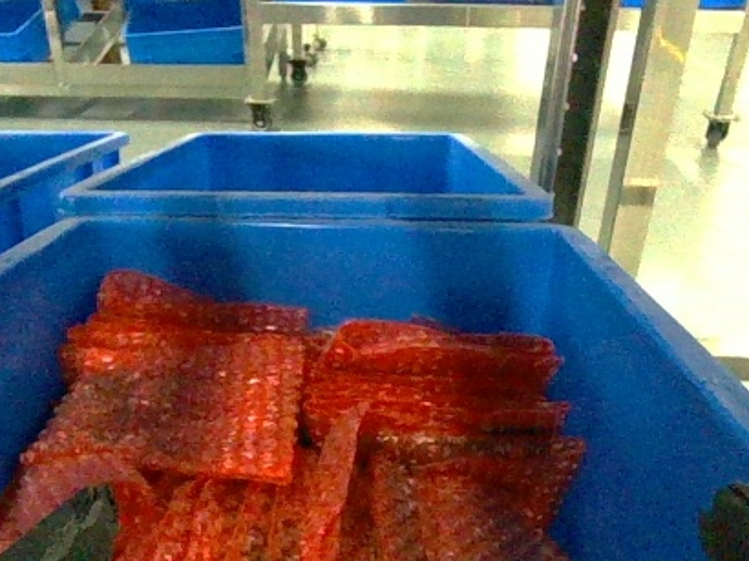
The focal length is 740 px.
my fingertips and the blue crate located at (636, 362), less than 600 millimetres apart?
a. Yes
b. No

a

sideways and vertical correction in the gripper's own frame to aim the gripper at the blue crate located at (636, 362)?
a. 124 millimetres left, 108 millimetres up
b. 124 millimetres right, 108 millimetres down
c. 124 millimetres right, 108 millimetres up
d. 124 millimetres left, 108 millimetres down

b

